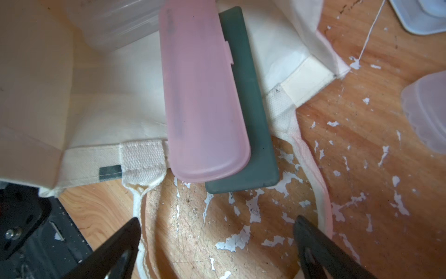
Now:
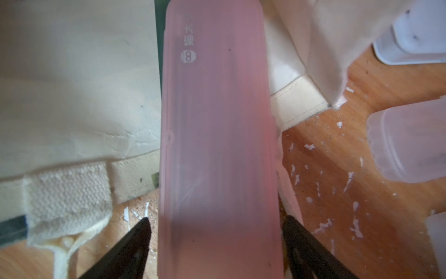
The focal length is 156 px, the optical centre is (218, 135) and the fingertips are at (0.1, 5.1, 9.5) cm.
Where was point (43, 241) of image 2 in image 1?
[128, 184]
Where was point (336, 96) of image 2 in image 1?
[333, 62]
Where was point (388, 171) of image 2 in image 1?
[436, 143]
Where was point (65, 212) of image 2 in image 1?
[140, 166]
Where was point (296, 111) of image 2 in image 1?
[306, 87]
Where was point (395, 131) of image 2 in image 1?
[435, 98]
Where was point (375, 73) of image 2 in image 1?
[407, 46]
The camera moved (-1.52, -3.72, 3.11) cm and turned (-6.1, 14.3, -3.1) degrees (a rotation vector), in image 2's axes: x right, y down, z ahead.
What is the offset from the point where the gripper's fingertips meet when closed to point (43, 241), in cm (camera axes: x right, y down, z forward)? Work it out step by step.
Same point in image 1: (128, 184)
Lens distortion: small
Without the rotation = (128, 184) rotated by (6.1, -14.3, 3.1) degrees = (67, 167)
Disparity in y = 167 - 241 = -74 px
Pixels from centre = 167 - 135 = 32 px
Depth = (focal length * move down - pixels from centre * move ahead) / disparity = (156 * (-3.72) - 32 * 3.11) / (-74) = (-580.32 - 99.52) / (-74) = -679.84 / (-74) = 9.2 cm
Right of the camera ~ -10.3 cm
Down from the camera ~ 5.8 cm
From the fingertips = (right, down, depth) - fingertips = (-10.3, 5.8, 9.2) - (0.1, 5.1, 9.5) = (-10.4, 0.7, -0.3) cm
Between the fingers? no
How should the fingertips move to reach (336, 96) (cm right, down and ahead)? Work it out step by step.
Same point in image 1: (333, 62)
Lens distortion: small
Without the rotation = (333, 62) rotated by (6.1, -14.3, 3.1) degrees = (289, 58)
Disparity in x = 289 - 336 = -47 px
Pixels from centre = 289 - 218 = 71 px
Depth = (focal length * move right - pixels from centre * move ahead) / disparity = (156 * (-1.52) - 71 * 3.11) / (-47) = (-237.12 - 220.81) / (-47) = -457.93 / (-47) = 9.7 cm
Right of the camera = (x - centre x) * depth / focal length = (336 - 218) * 9.7 / 156 = 7.3 cm
Down from the camera = (y - centre y) * depth / focal length = (96 - 135) * 9.7 / 156 = -2.4 cm
From the fingertips = (right, down, depth) - fingertips = (7.3, -2.4, 9.7) - (0.1, 5.1, 9.5) = (7.2, -7.5, 0.2) cm
Between the fingers? no
